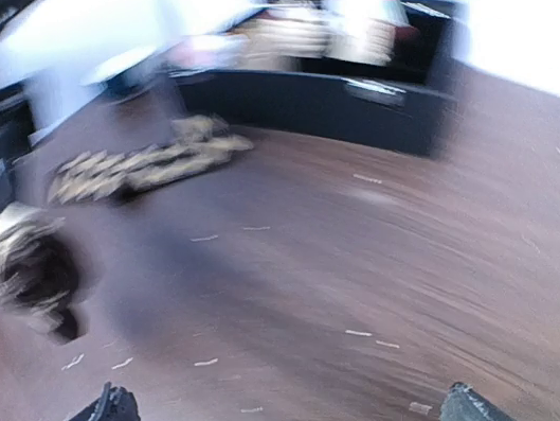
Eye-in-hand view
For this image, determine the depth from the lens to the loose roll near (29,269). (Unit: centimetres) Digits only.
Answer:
12.7
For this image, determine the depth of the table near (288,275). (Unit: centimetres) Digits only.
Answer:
27.7
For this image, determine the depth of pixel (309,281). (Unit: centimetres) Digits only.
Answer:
26.9
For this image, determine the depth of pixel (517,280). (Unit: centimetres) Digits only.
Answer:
23.0
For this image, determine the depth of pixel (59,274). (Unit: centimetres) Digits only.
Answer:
13.8
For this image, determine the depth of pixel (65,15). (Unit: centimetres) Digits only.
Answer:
55.4
